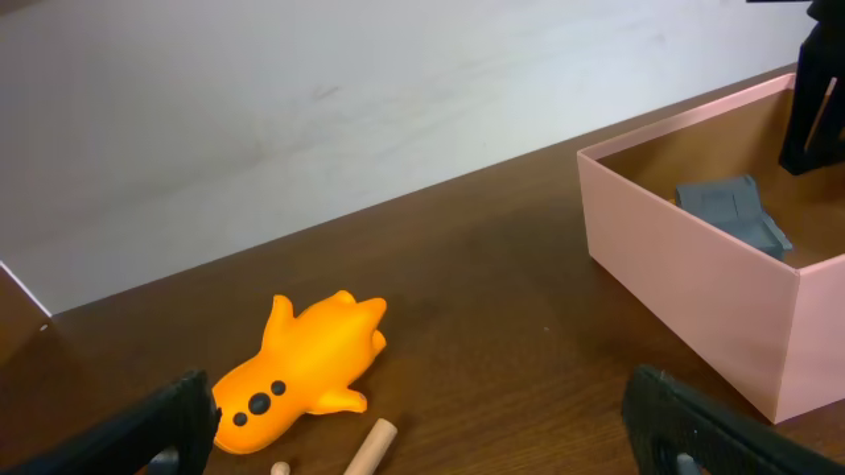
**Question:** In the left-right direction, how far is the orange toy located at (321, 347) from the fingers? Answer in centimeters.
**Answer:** Should be 7.4 centimeters to the left.

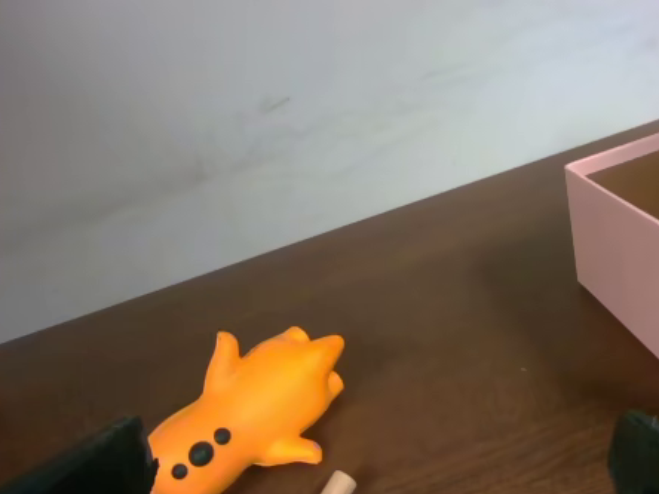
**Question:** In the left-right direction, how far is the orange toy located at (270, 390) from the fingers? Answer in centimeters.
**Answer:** Should be 7.3 centimeters to the left.

